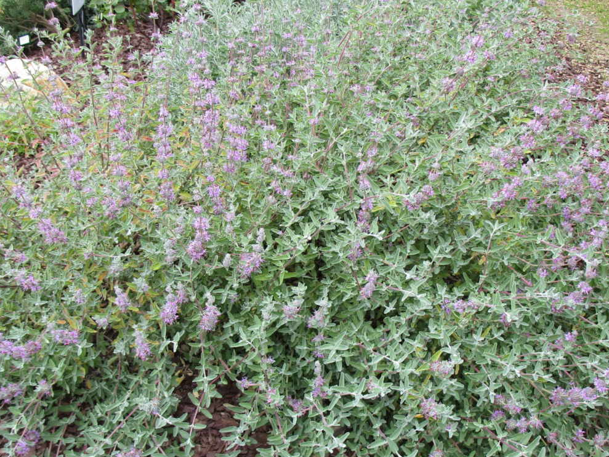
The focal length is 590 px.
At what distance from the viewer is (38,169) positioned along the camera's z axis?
3778mm

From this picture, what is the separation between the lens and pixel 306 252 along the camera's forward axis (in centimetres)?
259

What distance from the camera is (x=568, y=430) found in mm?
2472

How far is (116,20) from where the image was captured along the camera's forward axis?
595 centimetres

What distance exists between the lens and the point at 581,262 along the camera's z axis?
3.13 m

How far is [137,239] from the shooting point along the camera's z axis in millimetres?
2881

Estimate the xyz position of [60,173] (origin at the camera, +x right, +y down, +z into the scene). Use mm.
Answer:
(-1159, -258, 2765)

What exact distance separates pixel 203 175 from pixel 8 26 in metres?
4.32

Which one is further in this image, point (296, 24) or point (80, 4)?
point (80, 4)

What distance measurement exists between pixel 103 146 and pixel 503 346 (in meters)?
2.13

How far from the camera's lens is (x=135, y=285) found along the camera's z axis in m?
2.37

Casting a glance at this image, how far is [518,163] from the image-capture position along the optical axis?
286cm

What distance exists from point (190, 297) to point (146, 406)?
450mm

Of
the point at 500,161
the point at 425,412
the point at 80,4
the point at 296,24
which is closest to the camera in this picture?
the point at 425,412

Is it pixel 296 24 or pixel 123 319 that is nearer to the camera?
pixel 123 319

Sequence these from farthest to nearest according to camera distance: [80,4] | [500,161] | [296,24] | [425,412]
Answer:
[80,4] → [296,24] → [500,161] → [425,412]

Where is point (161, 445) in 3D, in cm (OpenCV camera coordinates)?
(-59, 89, 238)

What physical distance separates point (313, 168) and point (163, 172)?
714 mm

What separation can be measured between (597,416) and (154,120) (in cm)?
270

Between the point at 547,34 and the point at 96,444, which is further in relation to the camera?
the point at 547,34

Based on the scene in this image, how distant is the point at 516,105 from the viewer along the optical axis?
12.6 feet

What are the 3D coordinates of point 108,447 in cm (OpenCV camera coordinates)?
(-79, 88, 233)

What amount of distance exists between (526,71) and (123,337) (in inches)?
122
